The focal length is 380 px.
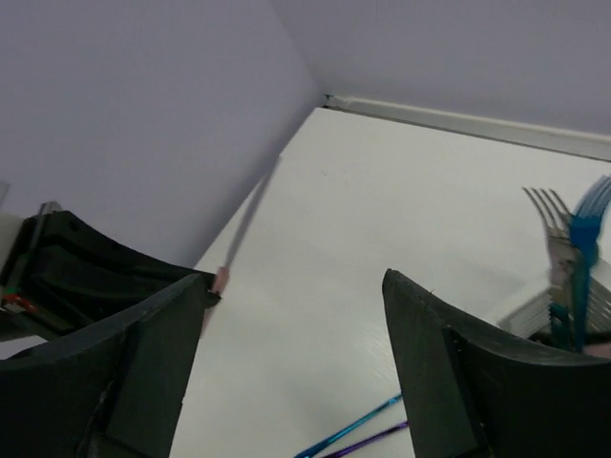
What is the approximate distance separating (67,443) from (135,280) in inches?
8.00

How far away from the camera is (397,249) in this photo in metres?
0.504

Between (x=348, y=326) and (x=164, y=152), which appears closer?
(x=348, y=326)

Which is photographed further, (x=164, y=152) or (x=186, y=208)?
(x=186, y=208)

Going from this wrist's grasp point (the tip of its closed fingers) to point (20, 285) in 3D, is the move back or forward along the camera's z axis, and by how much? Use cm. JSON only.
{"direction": "forward", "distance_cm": 5.9}

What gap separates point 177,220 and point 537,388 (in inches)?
26.42

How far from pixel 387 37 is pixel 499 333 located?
566 mm

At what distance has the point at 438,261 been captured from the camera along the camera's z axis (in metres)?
0.469

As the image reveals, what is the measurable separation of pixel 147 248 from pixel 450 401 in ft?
2.113

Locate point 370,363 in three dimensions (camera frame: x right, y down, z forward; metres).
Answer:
(0.075, 0.156, 0.447)

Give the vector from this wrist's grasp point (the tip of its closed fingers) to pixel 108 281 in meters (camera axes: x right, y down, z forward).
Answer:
(-0.124, 0.013, 0.094)

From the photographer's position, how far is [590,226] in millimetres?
247

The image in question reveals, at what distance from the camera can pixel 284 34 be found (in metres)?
0.673

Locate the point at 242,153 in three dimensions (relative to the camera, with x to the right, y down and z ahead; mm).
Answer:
(-122, -147, 705)

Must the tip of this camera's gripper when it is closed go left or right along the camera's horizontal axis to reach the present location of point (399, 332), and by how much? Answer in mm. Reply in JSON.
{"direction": "right", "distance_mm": 36}

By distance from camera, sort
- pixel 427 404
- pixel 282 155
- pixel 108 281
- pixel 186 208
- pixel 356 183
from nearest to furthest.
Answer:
pixel 427 404 < pixel 108 281 < pixel 356 183 < pixel 186 208 < pixel 282 155

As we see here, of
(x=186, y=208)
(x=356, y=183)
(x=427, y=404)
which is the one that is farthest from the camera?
(x=186, y=208)

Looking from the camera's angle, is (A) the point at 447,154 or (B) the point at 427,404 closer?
(B) the point at 427,404

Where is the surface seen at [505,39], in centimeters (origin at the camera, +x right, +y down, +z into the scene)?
(23.2, -22.5, 43.7)

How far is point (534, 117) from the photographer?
0.512 metres

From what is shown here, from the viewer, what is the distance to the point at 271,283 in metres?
0.578

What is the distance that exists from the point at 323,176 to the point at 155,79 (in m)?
0.298

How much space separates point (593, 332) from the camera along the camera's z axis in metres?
0.286

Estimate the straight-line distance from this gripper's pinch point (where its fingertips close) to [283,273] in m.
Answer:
0.431

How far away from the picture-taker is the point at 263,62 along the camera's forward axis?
66.5 cm

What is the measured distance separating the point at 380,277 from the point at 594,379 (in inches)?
18.13

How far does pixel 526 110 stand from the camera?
1.671ft
